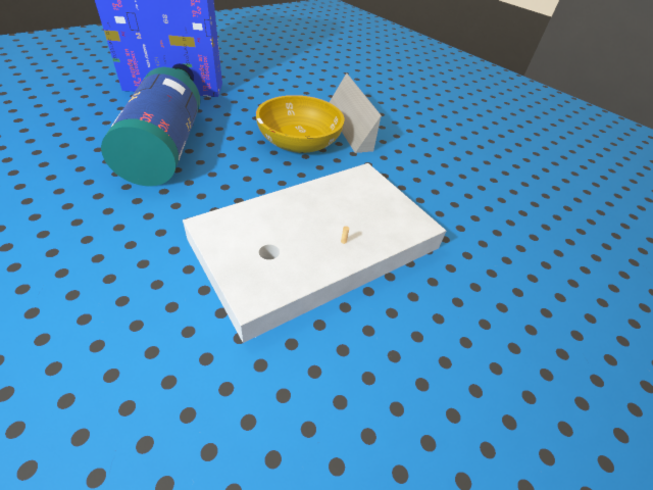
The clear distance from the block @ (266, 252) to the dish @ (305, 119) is 56 millimetres.
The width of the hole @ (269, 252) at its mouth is 17 millimetres.
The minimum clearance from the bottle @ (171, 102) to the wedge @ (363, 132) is 178 millimetres.
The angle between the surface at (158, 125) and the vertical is 54 degrees.
